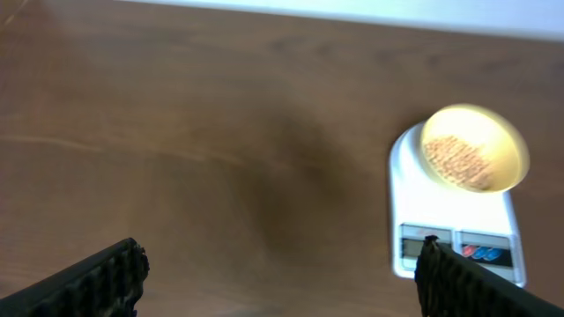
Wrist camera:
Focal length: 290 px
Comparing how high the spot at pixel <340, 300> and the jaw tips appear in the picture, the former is lower.
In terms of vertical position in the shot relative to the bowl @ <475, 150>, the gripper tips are further down.
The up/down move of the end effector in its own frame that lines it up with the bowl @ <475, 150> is 8.4 centimetres down.
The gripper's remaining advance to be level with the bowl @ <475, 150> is 27.6 centimetres.
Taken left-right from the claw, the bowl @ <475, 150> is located 25.6 centimetres to the right.
